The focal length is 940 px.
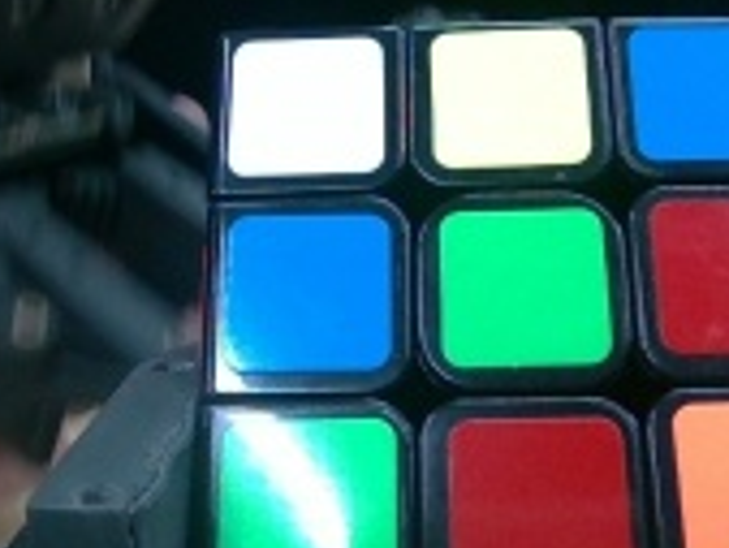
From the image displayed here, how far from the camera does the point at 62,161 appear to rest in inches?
7.17

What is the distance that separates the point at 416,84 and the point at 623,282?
0.028 m

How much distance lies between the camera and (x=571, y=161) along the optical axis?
0.088 m

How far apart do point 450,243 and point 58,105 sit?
120mm

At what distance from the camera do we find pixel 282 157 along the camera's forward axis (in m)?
0.090

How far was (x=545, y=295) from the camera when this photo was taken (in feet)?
0.273

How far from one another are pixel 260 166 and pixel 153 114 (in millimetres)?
116

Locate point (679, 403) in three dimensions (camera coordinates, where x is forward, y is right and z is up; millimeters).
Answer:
(79, 28, -11)

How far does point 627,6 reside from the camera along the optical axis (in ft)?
4.752

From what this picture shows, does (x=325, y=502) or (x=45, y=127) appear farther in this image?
(x=45, y=127)

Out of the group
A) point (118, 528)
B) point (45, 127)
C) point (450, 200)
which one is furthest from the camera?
point (45, 127)

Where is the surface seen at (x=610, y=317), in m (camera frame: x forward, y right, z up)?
(0.082, 0.022, -0.004)

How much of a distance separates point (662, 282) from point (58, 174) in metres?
0.131

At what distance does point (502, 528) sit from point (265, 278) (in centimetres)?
3.1

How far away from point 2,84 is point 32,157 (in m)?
0.015

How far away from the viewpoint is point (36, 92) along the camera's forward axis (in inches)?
7.16

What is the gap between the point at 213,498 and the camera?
79 mm

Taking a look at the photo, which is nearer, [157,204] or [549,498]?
[549,498]

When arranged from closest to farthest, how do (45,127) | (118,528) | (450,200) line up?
(118,528) → (450,200) → (45,127)

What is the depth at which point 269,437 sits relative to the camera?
8.0cm

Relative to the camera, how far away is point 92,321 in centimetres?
14.7

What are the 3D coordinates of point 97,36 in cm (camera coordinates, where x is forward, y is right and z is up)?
(18.5, -5.0, 4.4)
